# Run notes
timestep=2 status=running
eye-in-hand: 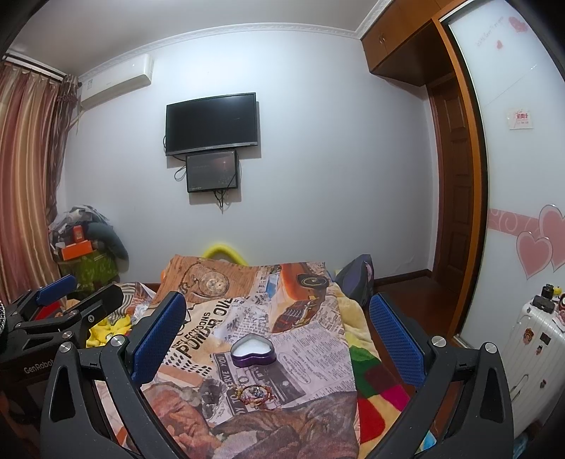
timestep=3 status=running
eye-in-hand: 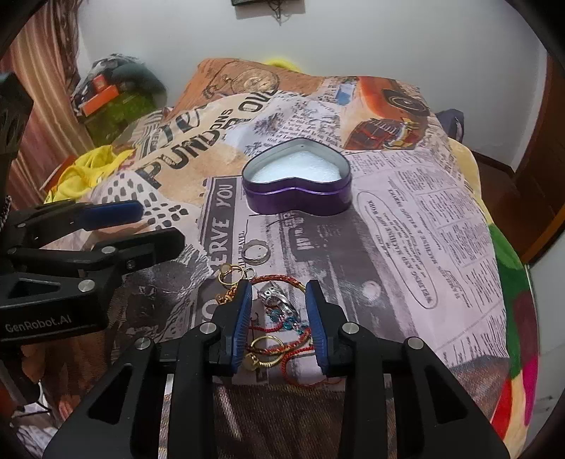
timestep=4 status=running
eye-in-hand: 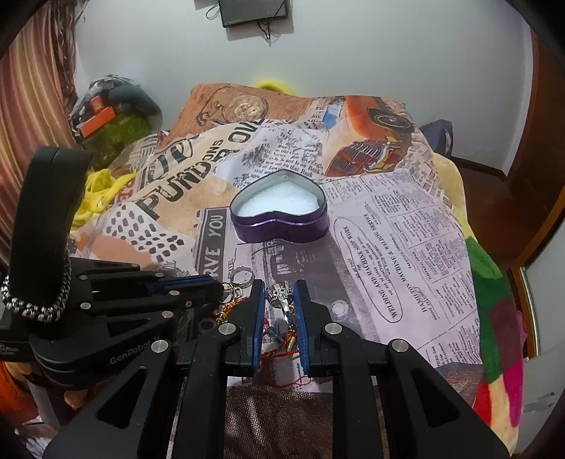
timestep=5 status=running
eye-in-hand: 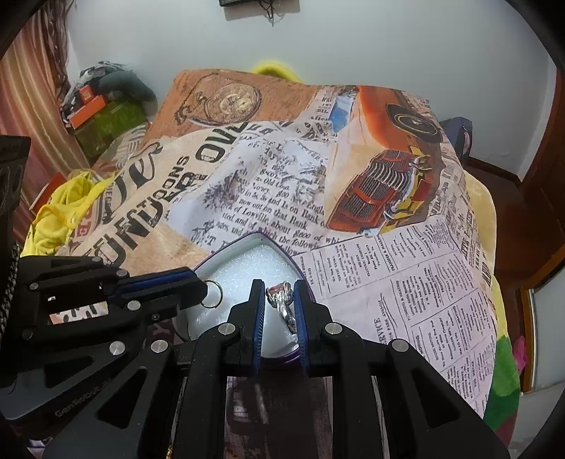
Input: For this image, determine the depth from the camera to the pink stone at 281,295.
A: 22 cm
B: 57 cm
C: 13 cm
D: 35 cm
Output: C
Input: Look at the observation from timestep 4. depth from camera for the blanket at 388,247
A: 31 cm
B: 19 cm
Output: B
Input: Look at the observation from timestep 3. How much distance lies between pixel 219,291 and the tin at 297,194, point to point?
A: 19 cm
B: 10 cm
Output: B
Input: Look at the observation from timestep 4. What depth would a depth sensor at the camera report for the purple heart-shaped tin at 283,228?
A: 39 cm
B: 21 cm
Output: B
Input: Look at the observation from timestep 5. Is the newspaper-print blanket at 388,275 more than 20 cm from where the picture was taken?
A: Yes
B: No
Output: B
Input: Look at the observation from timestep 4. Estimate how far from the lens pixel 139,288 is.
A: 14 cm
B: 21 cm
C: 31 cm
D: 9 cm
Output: A
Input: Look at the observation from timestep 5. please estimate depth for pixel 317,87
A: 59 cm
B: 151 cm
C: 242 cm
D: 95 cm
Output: A
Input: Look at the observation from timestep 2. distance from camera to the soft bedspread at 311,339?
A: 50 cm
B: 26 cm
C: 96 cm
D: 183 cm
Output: A
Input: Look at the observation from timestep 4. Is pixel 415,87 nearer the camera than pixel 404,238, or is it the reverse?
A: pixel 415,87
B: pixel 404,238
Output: B
